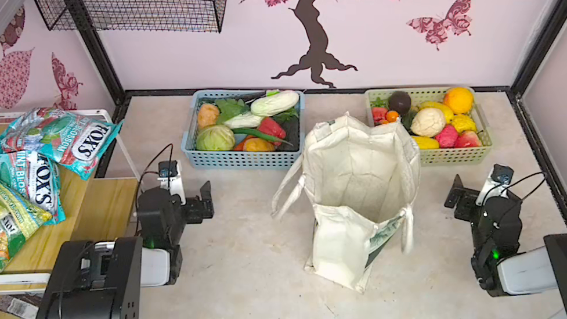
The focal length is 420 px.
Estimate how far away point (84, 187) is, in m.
0.643
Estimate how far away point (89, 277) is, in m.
0.524
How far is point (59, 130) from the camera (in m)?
0.640
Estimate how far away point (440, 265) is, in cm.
91.2
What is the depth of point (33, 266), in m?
0.565
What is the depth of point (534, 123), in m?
1.218
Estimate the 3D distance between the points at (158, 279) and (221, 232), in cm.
29.9
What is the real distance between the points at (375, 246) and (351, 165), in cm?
27.0
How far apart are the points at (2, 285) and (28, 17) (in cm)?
55.2
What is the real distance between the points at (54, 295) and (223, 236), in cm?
48.9
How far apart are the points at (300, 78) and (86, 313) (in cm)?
88.5
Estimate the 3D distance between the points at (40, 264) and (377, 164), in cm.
67.5
